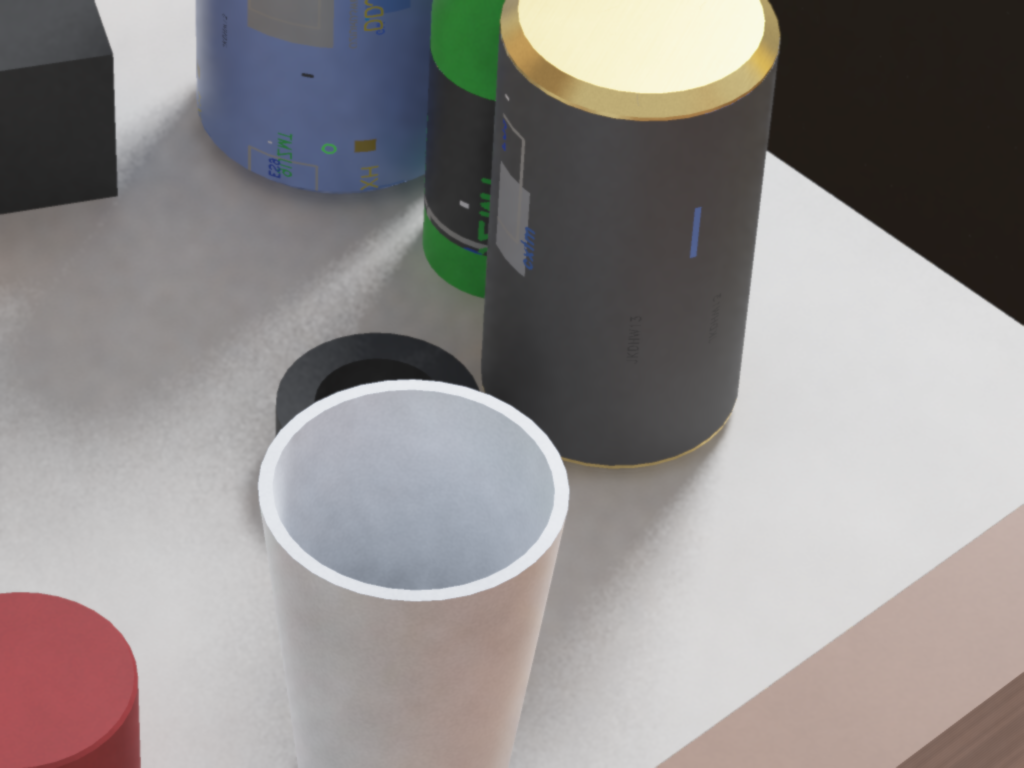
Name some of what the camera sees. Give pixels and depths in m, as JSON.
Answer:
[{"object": "can", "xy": [625, 219], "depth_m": 0.930}]

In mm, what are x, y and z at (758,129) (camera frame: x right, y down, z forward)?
(58, -60, 933)

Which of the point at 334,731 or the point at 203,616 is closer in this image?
the point at 334,731

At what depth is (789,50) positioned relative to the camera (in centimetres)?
149.1

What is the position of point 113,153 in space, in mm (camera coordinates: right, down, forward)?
(-106, -61, 1048)

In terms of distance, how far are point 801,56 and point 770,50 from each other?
22.23 inches

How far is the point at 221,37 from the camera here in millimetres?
1038

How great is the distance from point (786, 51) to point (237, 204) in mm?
474

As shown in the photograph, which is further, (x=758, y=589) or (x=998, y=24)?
(x=998, y=24)

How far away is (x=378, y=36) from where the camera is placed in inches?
40.19

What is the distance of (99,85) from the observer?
3.383 feet

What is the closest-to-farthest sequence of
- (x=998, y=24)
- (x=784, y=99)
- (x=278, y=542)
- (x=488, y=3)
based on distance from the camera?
(x=278, y=542)
(x=488, y=3)
(x=998, y=24)
(x=784, y=99)

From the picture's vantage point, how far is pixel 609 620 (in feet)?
3.13

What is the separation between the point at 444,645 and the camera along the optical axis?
837 millimetres

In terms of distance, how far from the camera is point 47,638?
885 millimetres

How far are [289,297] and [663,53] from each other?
15.7cm

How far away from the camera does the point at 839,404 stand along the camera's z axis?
3.325 ft

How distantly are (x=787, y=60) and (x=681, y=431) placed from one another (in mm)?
531
